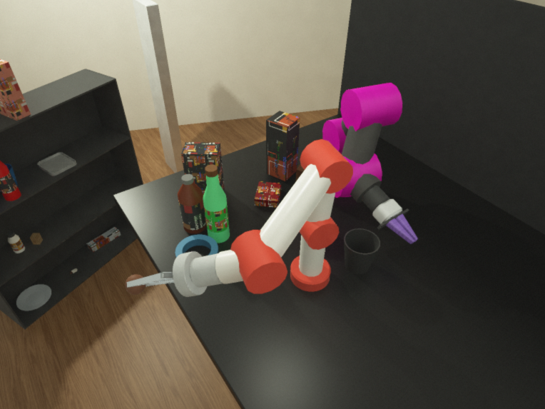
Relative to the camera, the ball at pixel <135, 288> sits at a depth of 77.9 centimeters.
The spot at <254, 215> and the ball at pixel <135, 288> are 48.3 centimeters apart.
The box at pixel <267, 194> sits 122.4 centimeters from the camera.
